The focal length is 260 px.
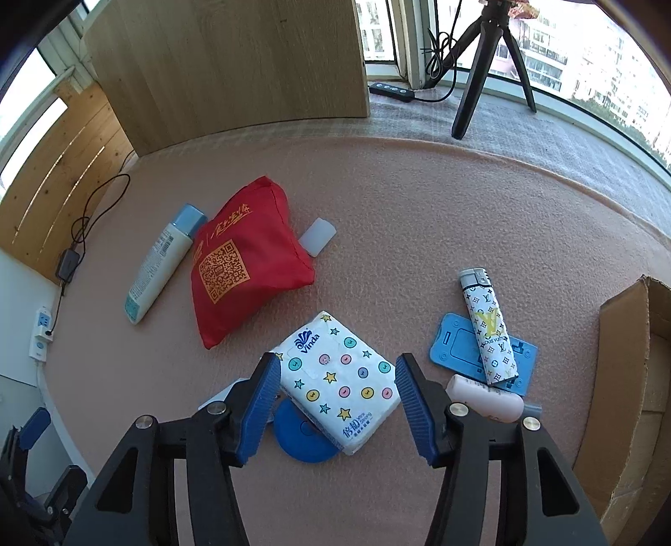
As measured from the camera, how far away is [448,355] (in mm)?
156

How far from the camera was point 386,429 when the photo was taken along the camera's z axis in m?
0.151

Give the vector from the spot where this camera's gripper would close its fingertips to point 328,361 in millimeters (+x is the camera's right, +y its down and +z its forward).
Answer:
(-6, 3, 13)

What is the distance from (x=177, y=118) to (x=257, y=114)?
178mm

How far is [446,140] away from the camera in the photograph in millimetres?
231

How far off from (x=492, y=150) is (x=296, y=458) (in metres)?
0.341

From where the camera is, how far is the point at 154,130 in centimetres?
35.1

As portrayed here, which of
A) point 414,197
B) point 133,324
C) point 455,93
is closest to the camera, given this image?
point 414,197

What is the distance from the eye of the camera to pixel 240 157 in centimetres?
29.1

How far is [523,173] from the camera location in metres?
0.197

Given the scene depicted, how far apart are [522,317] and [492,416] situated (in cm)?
7.6

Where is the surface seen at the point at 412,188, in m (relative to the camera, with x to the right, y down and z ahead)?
(0.068, -0.093, 0.215)

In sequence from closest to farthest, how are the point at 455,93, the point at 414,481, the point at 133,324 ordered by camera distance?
the point at 414,481 → the point at 133,324 → the point at 455,93

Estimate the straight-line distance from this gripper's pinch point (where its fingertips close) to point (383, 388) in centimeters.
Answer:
2.9

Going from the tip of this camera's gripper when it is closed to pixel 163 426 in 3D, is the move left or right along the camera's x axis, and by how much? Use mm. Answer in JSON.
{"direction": "left", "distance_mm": 60}

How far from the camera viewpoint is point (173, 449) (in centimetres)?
5.9

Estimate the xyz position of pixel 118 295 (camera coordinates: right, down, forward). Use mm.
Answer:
(-293, 4, 257)

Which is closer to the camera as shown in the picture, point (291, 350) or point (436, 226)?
point (291, 350)

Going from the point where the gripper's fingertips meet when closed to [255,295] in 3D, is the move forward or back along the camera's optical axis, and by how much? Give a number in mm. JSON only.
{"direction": "forward", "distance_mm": 37}

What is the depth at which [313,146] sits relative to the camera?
10.41 inches

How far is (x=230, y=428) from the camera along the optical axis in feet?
0.228

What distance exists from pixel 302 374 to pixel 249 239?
0.099 m

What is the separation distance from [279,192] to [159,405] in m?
0.230

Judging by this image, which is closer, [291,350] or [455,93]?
[291,350]

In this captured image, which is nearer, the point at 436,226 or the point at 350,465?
the point at 350,465

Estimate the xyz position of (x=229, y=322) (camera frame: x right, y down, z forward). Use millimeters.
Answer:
(-79, 22, 178)
